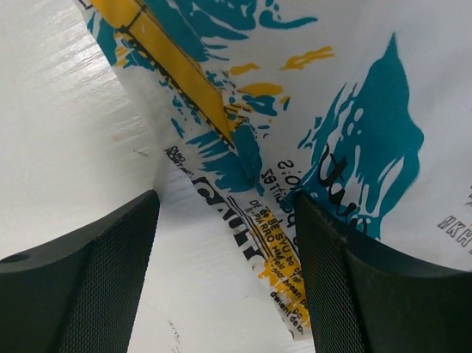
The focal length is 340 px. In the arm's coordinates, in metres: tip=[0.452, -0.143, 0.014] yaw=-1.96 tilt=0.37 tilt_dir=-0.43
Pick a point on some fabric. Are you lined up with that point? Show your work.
Fabric: at (340, 76)
Going straight down, the gripper lands at: (223, 193)
Gap right in the picture: about 0.044 m
Gap up in the picture: about 0.054 m
Picture right, in the arm's axes = (cos(yaw), sin(yaw)) = (cos(-1.96), sin(-1.96)) = (-0.379, -0.925)
Picture up, in the arm's axes = (-sin(yaw), cos(yaw)) = (0.925, -0.379)
Move = gap right * picture right + gap up * picture up = 0.044 * (-0.379, -0.925) + 0.054 * (0.925, -0.379) = (0.033, -0.061) m
New position = tip + move = (0.452, -0.143) + (0.033, -0.061) = (0.485, -0.204) m
Distance to move = sqrt(0.033^2 + (-0.061)^2) = 0.069 m
Lined up (within 0.02 m)? 0.069 >= 0.02, so no
